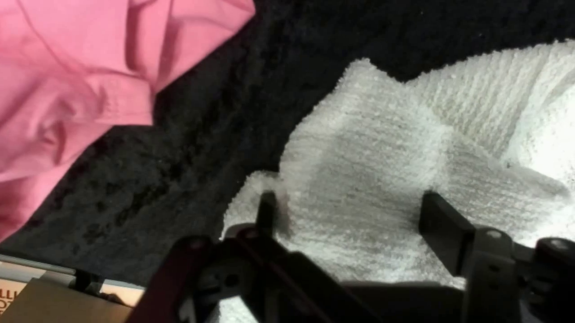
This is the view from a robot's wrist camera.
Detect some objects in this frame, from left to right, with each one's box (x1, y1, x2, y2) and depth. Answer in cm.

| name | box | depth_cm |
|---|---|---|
| pink cloth | [0, 0, 255, 241] | 11.7 |
| white towel | [224, 42, 575, 287] | 16.7 |

